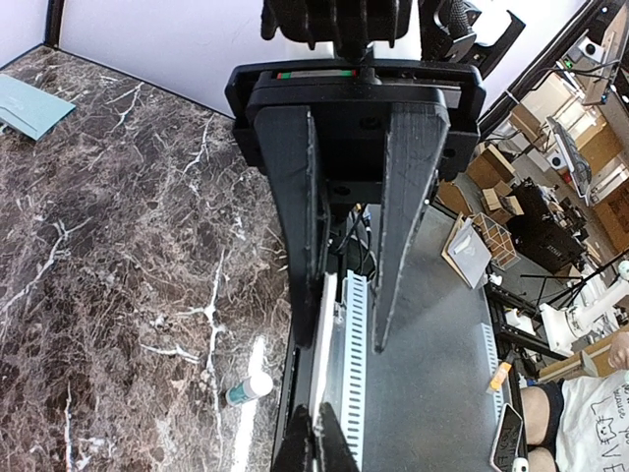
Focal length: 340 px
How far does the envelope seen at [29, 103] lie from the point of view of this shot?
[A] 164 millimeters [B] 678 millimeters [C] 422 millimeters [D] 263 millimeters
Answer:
[C] 422 millimeters
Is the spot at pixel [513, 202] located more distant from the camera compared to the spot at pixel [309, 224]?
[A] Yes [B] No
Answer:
[A] Yes
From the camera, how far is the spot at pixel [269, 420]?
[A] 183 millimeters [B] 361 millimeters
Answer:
[B] 361 millimeters
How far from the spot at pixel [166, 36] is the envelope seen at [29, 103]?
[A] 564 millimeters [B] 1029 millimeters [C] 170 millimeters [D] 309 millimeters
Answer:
[D] 309 millimeters
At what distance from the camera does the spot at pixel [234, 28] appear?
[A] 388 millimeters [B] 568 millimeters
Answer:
[B] 568 millimeters
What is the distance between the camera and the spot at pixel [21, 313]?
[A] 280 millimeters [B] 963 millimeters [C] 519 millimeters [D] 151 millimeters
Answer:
[A] 280 millimeters
